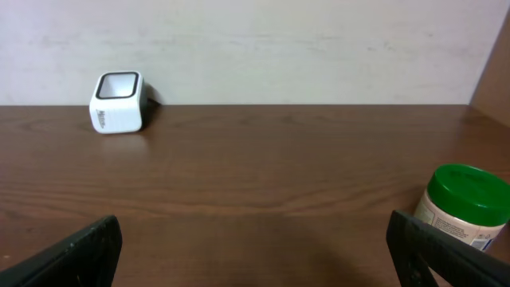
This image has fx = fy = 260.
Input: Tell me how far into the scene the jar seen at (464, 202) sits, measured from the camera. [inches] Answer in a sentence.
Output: That's 8.8 inches.
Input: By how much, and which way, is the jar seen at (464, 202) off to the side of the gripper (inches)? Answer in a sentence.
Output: That's 7.3 inches right.
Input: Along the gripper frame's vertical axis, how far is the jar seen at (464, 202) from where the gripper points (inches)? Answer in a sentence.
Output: Move the gripper 2.8 inches down.
